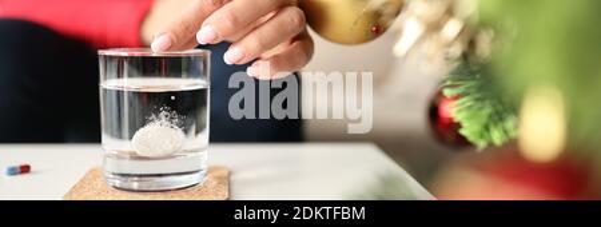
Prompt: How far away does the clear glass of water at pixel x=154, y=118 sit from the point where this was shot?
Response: 0.658m.

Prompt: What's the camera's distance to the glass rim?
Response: 0.650m.

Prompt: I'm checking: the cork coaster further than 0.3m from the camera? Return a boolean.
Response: True

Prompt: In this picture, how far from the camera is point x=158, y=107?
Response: 0.657m.

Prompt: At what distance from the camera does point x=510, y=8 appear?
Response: 0.426m.

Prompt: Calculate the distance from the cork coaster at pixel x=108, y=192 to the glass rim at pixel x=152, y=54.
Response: 0.097m.

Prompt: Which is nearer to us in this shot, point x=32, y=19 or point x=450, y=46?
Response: Point x=450, y=46.

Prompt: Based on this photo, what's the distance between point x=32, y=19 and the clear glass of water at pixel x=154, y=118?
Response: 0.184m.

